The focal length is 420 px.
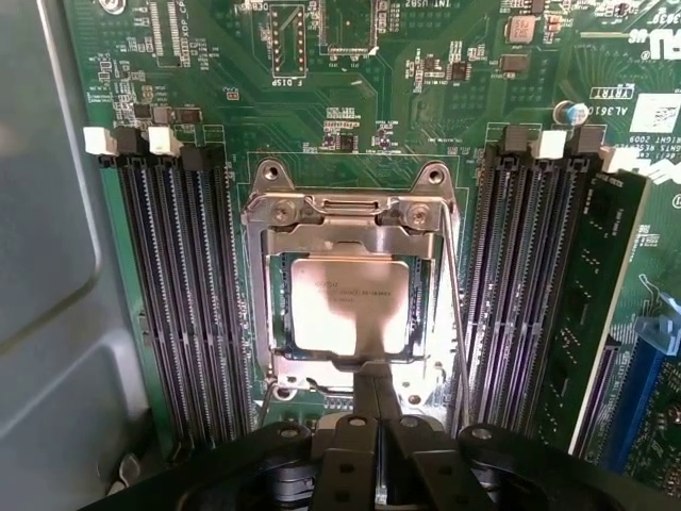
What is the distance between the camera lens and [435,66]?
0.422 feet

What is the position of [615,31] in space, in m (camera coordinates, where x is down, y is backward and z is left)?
(-0.067, -0.122, -0.081)

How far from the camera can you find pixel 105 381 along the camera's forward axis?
6.60 inches

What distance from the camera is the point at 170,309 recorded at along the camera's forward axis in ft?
0.549

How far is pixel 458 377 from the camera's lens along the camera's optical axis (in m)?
0.171

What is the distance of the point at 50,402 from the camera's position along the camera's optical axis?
13.5 centimetres

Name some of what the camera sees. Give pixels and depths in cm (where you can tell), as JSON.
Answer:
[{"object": "metal-framed socket", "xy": [351, 211], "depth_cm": 14.3}, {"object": "green motherboard", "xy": [351, 96], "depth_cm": 13.4}, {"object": "green memory stick", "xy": [598, 309], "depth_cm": 12.7}, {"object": "thin lever wire", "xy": [457, 309]}, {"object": "cpu", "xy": [350, 307], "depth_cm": 15.5}]

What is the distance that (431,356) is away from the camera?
167 millimetres

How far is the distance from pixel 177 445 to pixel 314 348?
9.0cm

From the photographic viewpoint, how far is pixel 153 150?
12.6cm

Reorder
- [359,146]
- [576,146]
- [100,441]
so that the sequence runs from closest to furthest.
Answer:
1. [576,146]
2. [359,146]
3. [100,441]

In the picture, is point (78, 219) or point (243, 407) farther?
point (243, 407)

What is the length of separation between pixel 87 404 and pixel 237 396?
58 mm

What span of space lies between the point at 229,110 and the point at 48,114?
2.17 inches

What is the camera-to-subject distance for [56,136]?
0.133 m

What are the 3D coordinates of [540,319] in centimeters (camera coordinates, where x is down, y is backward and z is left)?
(2.2, -15.6, -7.5)

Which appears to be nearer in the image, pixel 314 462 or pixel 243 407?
pixel 314 462

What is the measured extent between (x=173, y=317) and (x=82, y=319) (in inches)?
1.27
